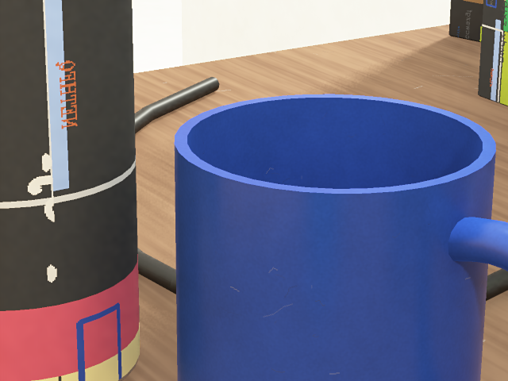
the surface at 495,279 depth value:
44 centimetres
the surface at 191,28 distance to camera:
218 centimetres
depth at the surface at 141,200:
52 centimetres
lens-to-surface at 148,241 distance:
48 centimetres
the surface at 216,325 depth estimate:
33 centimetres
